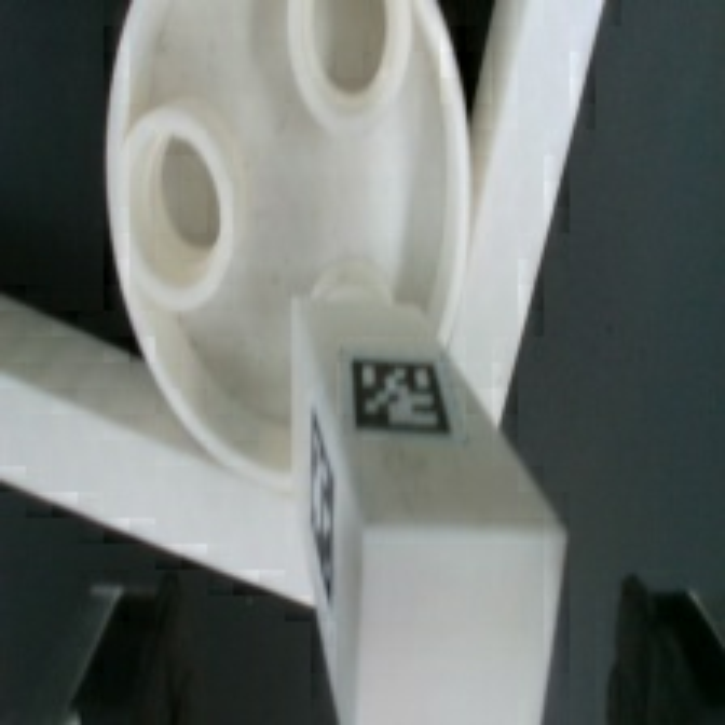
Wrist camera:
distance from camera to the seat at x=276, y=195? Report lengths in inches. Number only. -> 6.4
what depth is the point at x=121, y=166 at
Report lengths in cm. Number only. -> 14.0
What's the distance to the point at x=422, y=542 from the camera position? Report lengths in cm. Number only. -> 8.5
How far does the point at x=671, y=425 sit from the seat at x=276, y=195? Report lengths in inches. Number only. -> 6.2
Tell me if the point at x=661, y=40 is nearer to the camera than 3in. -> No
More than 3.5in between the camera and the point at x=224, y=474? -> Yes
